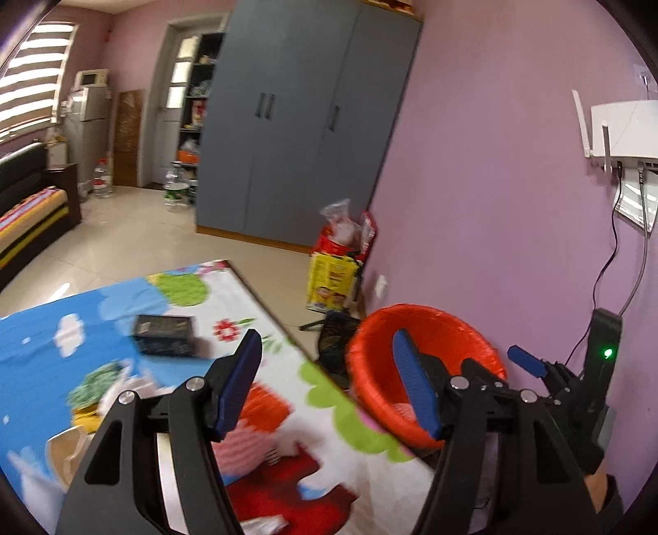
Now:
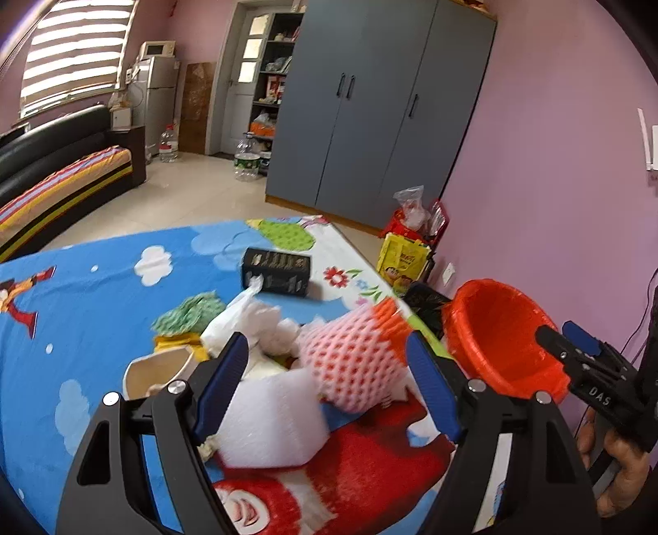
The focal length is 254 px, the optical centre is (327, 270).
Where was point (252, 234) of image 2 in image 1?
[151, 292]
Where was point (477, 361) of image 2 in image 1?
[377, 406]
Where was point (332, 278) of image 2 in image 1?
[222, 332]
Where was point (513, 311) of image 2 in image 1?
[436, 332]
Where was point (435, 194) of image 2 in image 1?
[362, 205]
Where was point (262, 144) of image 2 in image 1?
[190, 172]
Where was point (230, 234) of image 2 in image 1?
[132, 294]
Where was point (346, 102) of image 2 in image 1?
[266, 122]
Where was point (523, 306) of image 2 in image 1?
[446, 325]
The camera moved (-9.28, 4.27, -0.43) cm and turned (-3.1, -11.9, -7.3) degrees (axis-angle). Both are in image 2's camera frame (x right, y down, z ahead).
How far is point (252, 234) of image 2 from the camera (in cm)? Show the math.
Same point in image 1: (151, 292)
Lens distortion: too large to triangulate
Depth ≈ 40.7 cm
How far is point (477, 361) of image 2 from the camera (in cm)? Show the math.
Same point in image 1: (377, 406)
Lens distortion: too large to triangulate
Depth ≈ 25.7 cm
